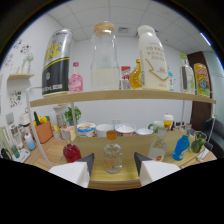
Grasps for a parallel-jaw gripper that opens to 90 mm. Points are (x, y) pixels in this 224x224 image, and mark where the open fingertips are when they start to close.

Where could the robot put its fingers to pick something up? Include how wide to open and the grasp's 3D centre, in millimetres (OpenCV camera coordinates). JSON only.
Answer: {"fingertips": [[101, 148], [124, 147]], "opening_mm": 43, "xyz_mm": [1, 65, 152]}

